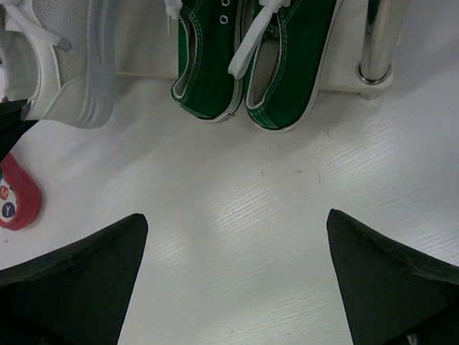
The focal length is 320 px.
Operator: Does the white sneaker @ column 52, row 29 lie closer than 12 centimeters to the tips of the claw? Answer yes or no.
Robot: no
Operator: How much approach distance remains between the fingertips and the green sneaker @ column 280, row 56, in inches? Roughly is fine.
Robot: Estimated 7 inches.
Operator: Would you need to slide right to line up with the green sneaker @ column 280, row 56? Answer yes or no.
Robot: yes
